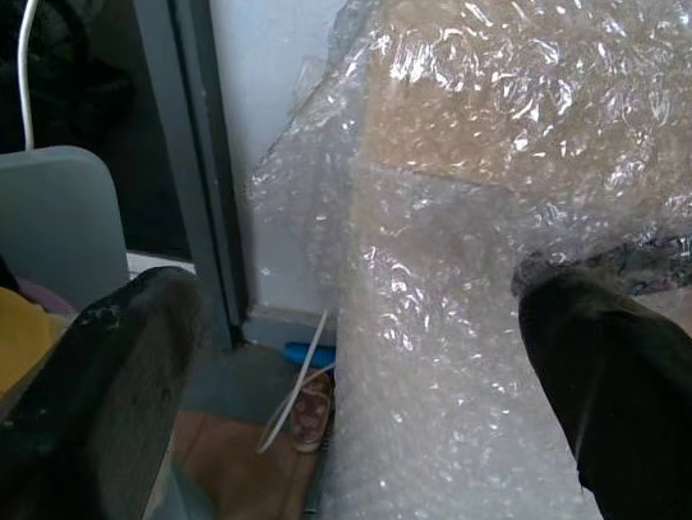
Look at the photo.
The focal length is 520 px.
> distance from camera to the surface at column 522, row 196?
0.147 m
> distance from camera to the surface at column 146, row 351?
0.074 m
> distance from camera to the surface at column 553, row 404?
0.093 m
